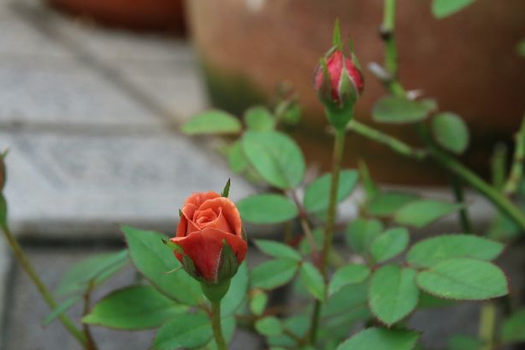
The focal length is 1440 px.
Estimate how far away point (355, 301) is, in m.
0.51
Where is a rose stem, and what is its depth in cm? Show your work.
Position in the image: (329, 224)
Opposite edges: (313, 345), (341, 129)
Size in pixels = √((341 − 313)² + (345 − 129)²) = 218 px
Real size ≈ 7.0 cm
Depth = focal length × real size / size in pixels = 1440 × 7.0 / 218 = 46.2 cm
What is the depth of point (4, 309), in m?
0.65
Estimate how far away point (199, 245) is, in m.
0.39
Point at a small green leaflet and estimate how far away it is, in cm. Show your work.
Position in the image: (133, 309)
Opposite edges: (83, 318), (186, 306)
Size in pixels = √((186 − 83)² + (318 − 306)²) = 104 px
Real size ≈ 3.3 cm
Depth = focal length × real size / size in pixels = 1440 × 3.3 / 104 = 45.7 cm
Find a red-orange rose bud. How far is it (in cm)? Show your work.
Position in the image: (210, 237)
Opposite edges: (206, 192), (214, 283)
Size in pixels = √((214 − 206)² + (283 − 192)²) = 91 px
Real size ≈ 2.4 cm
Depth = focal length × real size / size in pixels = 1440 × 2.4 / 91 = 38.0 cm
